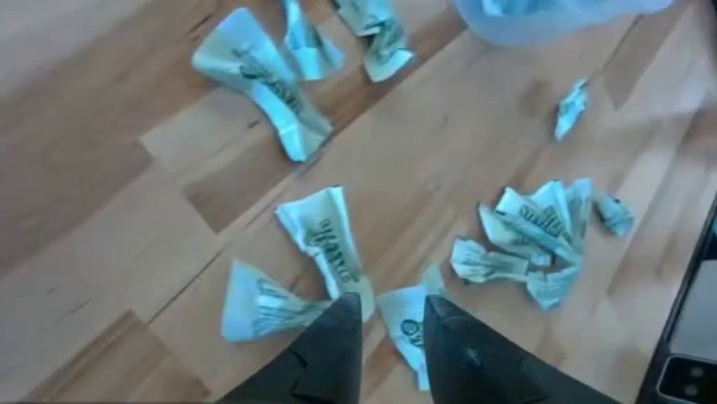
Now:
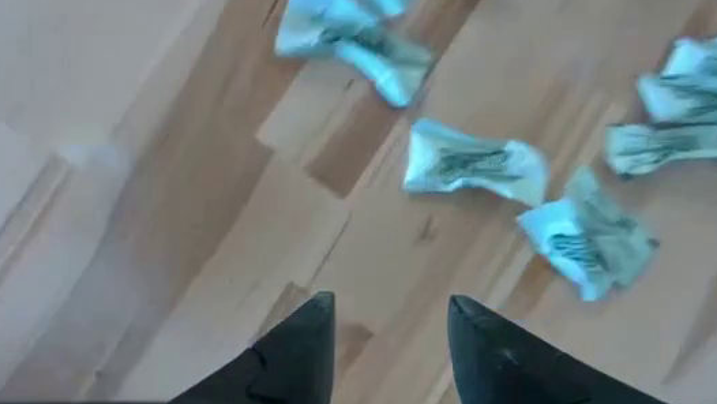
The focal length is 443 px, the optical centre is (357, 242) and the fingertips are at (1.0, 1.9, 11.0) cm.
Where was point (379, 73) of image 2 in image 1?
[285, 123]
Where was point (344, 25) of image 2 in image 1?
[264, 68]
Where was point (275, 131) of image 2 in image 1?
[160, 143]
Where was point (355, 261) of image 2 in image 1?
[211, 304]
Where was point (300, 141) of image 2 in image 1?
[186, 160]
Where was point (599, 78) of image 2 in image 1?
[453, 195]
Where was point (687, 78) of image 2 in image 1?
[511, 216]
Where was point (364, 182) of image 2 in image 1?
[243, 222]
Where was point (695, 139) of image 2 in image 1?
[511, 266]
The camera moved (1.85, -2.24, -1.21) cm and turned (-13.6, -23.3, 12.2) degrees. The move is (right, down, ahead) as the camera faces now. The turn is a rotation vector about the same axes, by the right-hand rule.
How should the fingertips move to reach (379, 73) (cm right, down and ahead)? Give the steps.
In image 1: (285, 123)
Lens distortion: small
Corrected for the turn = (285, 123) rotated by (13.6, 23.3, -12.2) degrees = (431, -1)
Parallax in y = -1 - 73 = -74 px
Pixels from centre = -1 - 242 = -243 px
Depth = (focal length · move down - pixels from centre · move ahead) / parallax = (443 · (-2.24) - (-243) · (-1.21)) / (-74) = (-992.32 - 294.03) / (-74) = -1286.35 / (-74) = 17.4 cm
Right of the camera = (x - centre x) · depth / focal length = (379 - 357) · 17.4 / 443 = 0.9 cm
Down from the camera = (y - centre y) · depth / focal length = (73 - 242) · 17.4 / 443 = -6.6 cm
Offset = (right, down, depth) - fingertips = (0.9, -6.6, 17.4) - (1.0, 1.9, 11.0) = (-0.1, -8.5, 6.4) cm
Between the fingers? no
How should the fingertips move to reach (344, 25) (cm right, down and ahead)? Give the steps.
In image 1: (264, 68)
Lens distortion: small
Corrected for the turn = (264, 68) rotated by (13.6, 23.3, -12.2) degrees = (395, -56)
Parallax in y = -56 - 25 = -81 px
Pixels from centre = -56 - 242 = -298 px
Depth = (focal length · move down - pixels from centre · move ahead) / parallax = (443 · (-2.24) - (-298) · (-1.21)) / (-81) = (-992.32 - 360.58) / (-81) = -1352.9 / (-81) = 16.7 cm
Right of the camera = (x - centre x) · depth / focal length = (344 - 357) · 16.7 / 443 = -0.5 cm
Down from the camera = (y - centre y) · depth / focal length = (25 - 242) · 16.7 / 443 = -8.2 cm
Offset = (right, down, depth) - fingertips = (-0.5, -8.2, 16.7) - (1.0, 1.9, 11.0) = (-1.5, -10.1, 5.7) cm
Between the fingers? no
